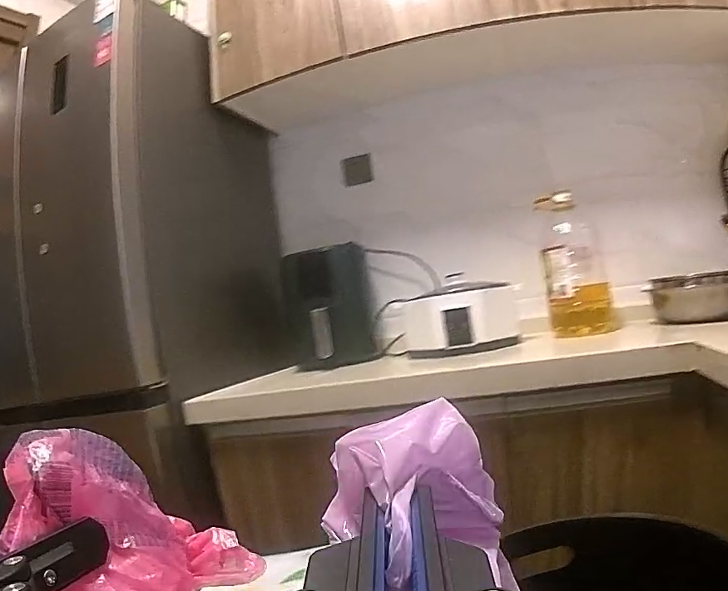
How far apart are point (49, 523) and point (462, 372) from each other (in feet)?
2.435

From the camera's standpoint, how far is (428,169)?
142.2 cm

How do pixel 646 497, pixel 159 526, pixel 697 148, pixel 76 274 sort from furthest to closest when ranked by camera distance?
pixel 697 148 → pixel 76 274 → pixel 646 497 → pixel 159 526

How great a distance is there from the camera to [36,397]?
1.018 metres

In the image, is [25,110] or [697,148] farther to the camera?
[697,148]

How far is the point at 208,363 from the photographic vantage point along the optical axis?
3.663 ft

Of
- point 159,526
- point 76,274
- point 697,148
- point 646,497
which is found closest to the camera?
point 159,526

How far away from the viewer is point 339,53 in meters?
1.131

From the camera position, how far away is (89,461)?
16.4 centimetres

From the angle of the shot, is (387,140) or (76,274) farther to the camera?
(387,140)

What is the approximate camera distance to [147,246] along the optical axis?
3.238ft

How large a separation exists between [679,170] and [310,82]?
1002 millimetres

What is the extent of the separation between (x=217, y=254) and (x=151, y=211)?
0.252 meters

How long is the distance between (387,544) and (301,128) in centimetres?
157.4

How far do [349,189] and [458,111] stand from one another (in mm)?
390

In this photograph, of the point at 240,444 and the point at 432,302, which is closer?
the point at 240,444

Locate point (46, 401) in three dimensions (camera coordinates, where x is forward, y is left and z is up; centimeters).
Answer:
(100.6, 73.8, -21.3)

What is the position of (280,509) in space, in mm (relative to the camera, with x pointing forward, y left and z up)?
(958, 172, -422)

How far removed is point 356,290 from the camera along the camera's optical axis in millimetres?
1289

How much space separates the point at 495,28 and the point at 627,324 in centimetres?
76.1

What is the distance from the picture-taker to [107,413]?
3.079ft

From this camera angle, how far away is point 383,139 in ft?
4.811

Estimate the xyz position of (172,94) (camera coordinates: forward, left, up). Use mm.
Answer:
(1111, 456, 495)
